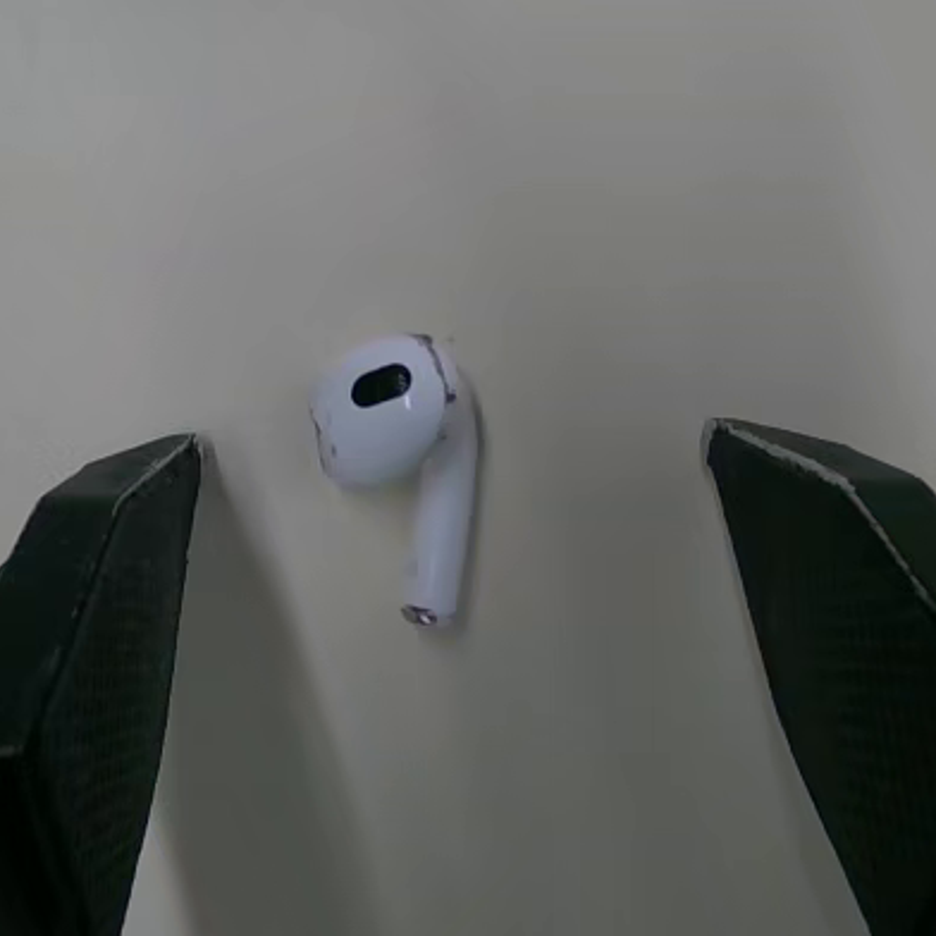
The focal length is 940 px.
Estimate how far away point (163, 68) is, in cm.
10.4
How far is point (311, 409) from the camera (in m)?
0.100
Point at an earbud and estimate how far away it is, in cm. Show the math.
Position in the image: (392, 411)
Edges: (378, 340), (438, 625)
Span in pixels = sqrt((438 - 378)^2 + (625 - 340)^2) = 291 px
Real span: about 3.1 cm
Depth = focal length * real span / span in pixels = 940 * 3.1 / 291 = 10.0 cm
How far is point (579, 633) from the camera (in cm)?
10.1
